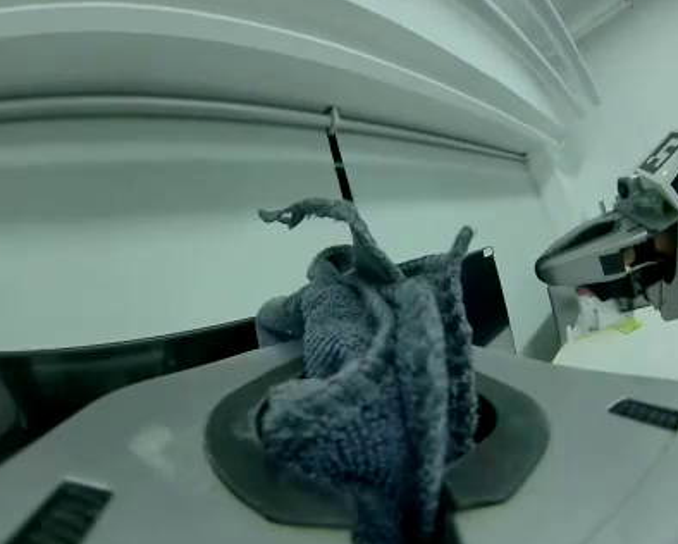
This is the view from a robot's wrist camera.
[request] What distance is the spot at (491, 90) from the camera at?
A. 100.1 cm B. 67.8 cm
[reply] A. 100.1 cm
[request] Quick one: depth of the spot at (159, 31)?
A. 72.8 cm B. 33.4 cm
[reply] B. 33.4 cm
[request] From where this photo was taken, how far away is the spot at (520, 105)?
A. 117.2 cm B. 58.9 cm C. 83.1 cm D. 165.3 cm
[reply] A. 117.2 cm
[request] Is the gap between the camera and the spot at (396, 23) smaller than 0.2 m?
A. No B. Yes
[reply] A. No
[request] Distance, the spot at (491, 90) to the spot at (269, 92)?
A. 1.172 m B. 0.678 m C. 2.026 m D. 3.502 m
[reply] A. 1.172 m
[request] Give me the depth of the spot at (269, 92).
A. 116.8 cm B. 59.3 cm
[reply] B. 59.3 cm
